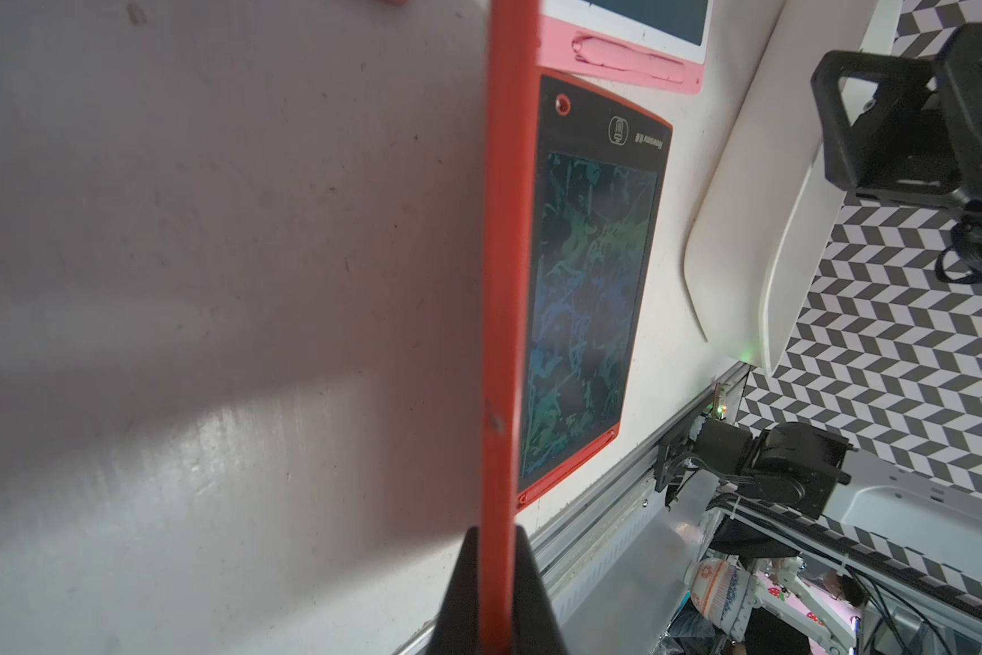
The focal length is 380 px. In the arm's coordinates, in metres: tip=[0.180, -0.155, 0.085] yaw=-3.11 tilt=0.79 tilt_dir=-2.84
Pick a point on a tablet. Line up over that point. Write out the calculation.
Tablet: pixel (658, 14)
Spot straight below the gripper: (343, 443)
Offset right in the image ~ 0.167 m
Offset up in the image ~ 0.168 m
Image right, in the arm's axes = (cos(yaw), sin(yaw)) = (cos(-3.11), sin(-3.11)) = (-1.000, -0.032)
Image up, in the arm's axes = (-sin(yaw), cos(yaw)) = (0.032, -1.000)
Move = offset right * image right + offset up * image up = 0.167 * (-1.000, -0.032) + 0.168 * (0.032, -1.000) = (-0.162, -0.173) m
Goal = tip + move = (0.180, -0.155) + (-0.162, -0.173) = (0.018, -0.328) m
Distance to move = sqrt((-0.162)**2 + (-0.173)**2) = 0.237 m
Lined up before moving (within 0.02 m)? 0.237 >= 0.02, so no
